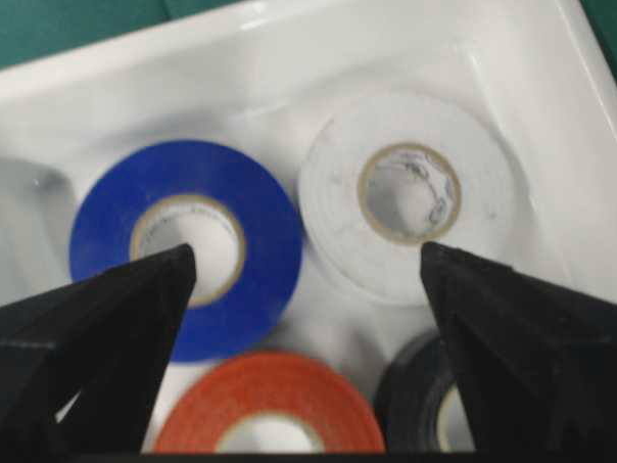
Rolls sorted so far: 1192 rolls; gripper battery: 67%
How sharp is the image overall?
Somewhat soft and blurry
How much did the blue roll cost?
The photo can't show what the blue roll cost.
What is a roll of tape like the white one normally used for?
It is normally used for wrapping, sealing or insulating things such as wires.
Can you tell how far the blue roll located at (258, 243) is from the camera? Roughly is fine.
approx. 22 cm
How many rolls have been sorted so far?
1192 rolls
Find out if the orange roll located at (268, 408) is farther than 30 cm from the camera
nope
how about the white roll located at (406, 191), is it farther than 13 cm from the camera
yep
